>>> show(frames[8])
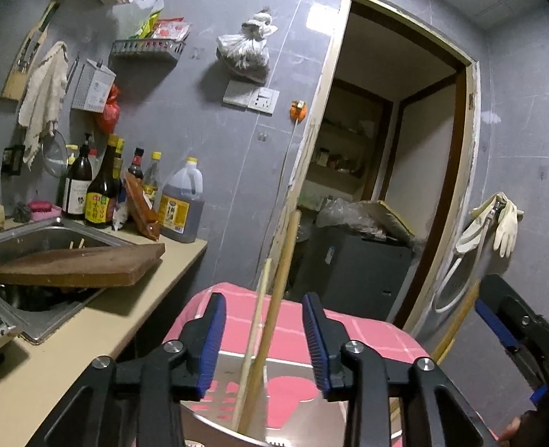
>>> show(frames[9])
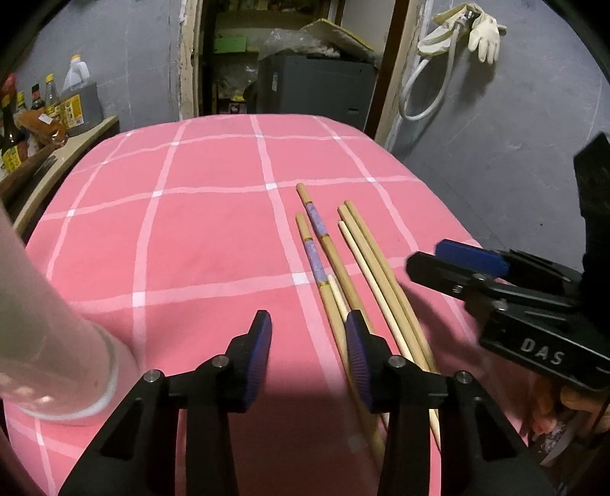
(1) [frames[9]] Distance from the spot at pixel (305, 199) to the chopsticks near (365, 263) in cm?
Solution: about 7.6 cm
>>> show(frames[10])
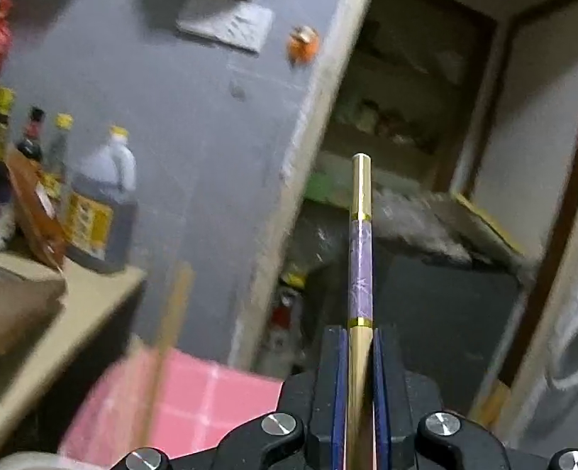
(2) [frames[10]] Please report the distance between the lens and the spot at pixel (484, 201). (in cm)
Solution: about 178.3 cm
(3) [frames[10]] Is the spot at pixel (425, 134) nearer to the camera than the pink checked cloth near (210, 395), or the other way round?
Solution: the pink checked cloth near (210, 395)
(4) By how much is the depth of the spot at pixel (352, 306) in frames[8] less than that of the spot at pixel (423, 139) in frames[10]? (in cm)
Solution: 85.0 cm
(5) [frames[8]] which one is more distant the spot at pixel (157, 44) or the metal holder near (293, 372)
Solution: the spot at pixel (157, 44)
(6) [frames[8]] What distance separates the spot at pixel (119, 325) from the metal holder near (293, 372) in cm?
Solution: about 25.9 cm
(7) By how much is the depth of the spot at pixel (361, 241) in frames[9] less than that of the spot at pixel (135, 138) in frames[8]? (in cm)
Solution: 56.5 cm
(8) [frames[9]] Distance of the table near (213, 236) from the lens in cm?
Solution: about 15.9 cm
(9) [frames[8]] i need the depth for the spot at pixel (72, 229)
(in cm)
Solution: about 51.0 cm
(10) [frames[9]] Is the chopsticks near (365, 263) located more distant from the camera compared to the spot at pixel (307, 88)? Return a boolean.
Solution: false
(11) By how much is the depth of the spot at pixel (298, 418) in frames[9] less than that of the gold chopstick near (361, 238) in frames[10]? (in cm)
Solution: 4.9 cm
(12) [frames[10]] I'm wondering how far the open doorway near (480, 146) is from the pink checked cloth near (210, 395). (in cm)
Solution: about 190.1 cm
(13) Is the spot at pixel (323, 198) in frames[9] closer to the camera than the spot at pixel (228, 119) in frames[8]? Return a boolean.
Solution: true
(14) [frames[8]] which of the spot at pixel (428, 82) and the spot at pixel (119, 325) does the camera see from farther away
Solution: the spot at pixel (428, 82)
